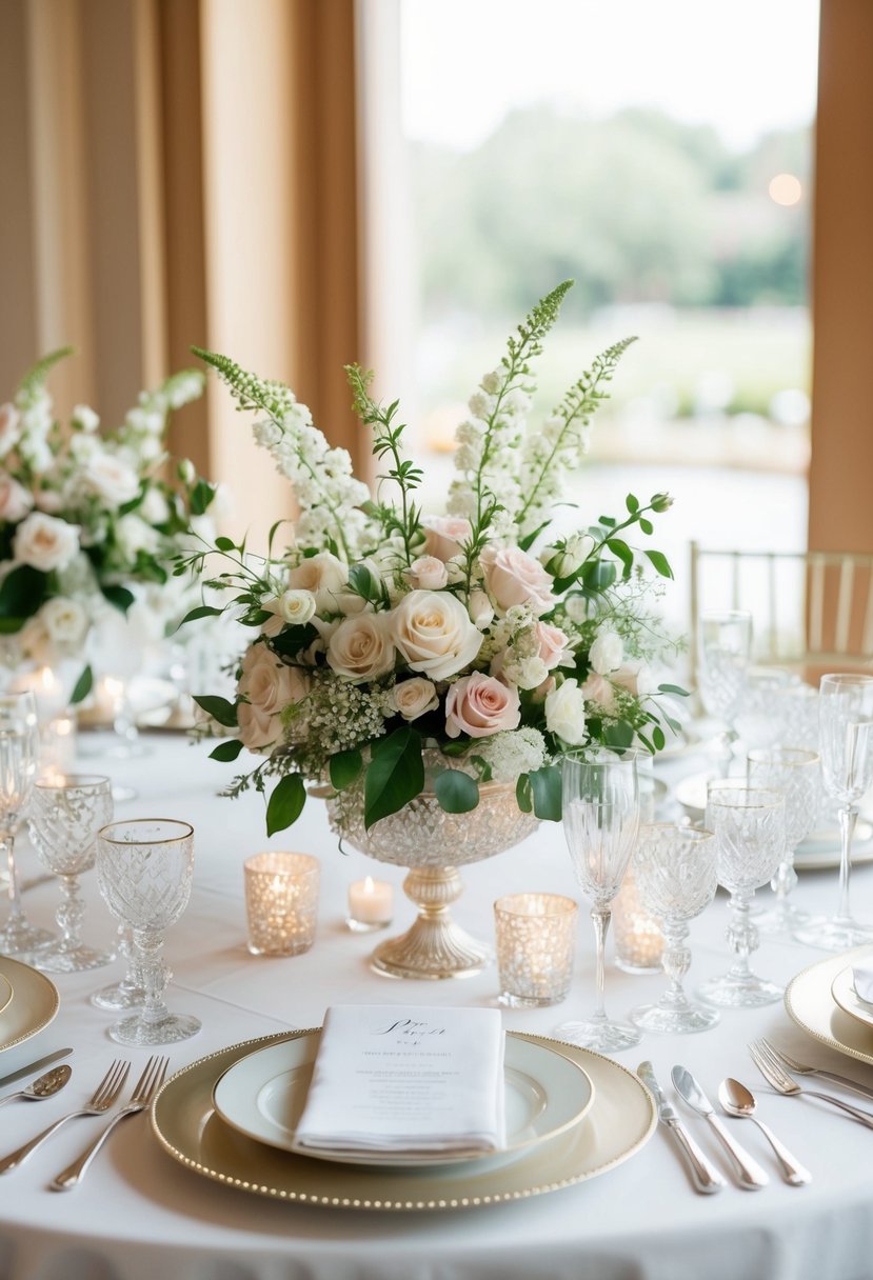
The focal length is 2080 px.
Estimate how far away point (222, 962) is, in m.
1.751
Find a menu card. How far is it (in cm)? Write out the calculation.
Location: (408, 1082)
Edge pixels: (310, 1086), (502, 1074)
Apparent size = √((502 − 310)² + (1086 − 1074)²) = 192 px
True size ≈ 12.9 cm
Depth = focal length × true size / apparent size = 2080 × 12.9 / 192 = 139.8 cm
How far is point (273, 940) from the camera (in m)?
1.761
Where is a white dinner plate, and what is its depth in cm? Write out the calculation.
Location: (290, 1076)
Edge pixels: (213, 1101), (592, 1101)
Apparent size = 592 − 213 = 379 px
True size ≈ 25.8 cm
Depth = focal length × true size / apparent size = 2080 × 25.8 / 379 = 141.6 cm
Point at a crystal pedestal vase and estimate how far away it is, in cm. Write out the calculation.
Location: (432, 871)
Edge pixels: (429, 976), (432, 792)
Apparent size = √((432 − 429)² + (976 − 792)²) = 184 px
True size ≈ 15.1 cm
Depth = focal length × true size / apparent size = 2080 × 15.1 / 184 = 170.7 cm
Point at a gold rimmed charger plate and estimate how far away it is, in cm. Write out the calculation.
Location: (401, 1185)
Edge pixels: (162, 1143), (651, 1136)
Apparent size = √((651 − 162)² + (1143 − 1136)²) = 489 px
True size ≈ 31.6 cm
Depth = focal length × true size / apparent size = 2080 × 31.6 / 489 = 134.4 cm
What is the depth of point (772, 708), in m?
2.073
